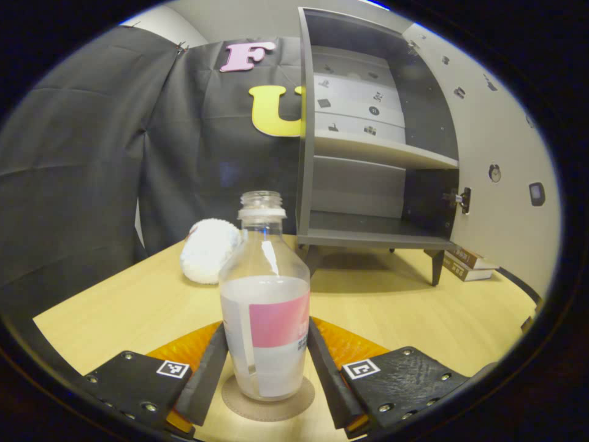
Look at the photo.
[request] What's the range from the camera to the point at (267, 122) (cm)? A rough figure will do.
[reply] 74 cm
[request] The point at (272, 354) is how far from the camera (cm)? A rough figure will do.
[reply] 9 cm
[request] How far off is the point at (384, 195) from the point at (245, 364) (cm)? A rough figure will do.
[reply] 63 cm
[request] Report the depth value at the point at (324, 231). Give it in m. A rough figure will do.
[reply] 0.38 m
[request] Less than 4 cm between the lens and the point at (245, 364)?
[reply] No
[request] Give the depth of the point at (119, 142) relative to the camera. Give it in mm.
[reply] 545 mm
